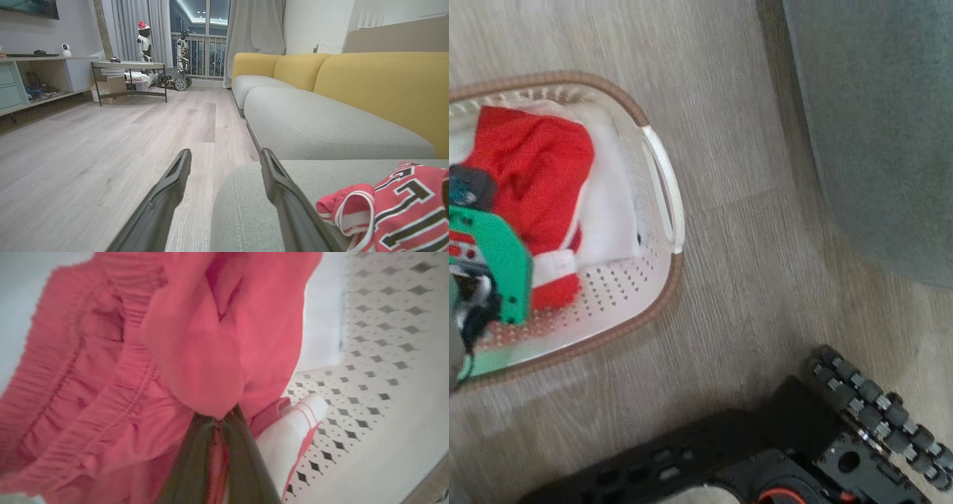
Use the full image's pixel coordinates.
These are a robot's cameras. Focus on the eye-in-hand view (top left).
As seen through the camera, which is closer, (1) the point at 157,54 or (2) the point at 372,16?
(2) the point at 372,16

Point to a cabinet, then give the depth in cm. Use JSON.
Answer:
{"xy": [39, 80], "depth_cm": 164.7}

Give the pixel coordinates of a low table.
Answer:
(135, 66)

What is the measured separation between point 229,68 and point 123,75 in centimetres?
185.1

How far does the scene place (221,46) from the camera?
3.488 meters

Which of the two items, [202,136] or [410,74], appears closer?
[410,74]

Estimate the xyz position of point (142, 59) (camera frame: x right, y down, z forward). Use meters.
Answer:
(-1.352, -1.118, 2.886)

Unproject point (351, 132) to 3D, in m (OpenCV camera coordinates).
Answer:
(0.441, 0.021, 0.603)

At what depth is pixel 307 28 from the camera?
7.599ft

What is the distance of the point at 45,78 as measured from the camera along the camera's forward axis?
1646 mm

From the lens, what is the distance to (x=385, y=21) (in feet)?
4.807

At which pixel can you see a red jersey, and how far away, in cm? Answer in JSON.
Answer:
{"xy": [396, 206], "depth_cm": 14.3}

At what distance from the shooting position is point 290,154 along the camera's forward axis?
63.3 centimetres

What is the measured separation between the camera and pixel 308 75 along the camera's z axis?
5.263 ft

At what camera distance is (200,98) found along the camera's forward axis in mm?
2456

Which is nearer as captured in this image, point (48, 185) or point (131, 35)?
point (48, 185)

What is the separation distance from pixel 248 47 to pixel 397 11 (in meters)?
2.108

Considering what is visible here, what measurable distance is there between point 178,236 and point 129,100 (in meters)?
2.016

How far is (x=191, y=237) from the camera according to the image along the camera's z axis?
0.585 m

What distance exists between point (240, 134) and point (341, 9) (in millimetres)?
1610
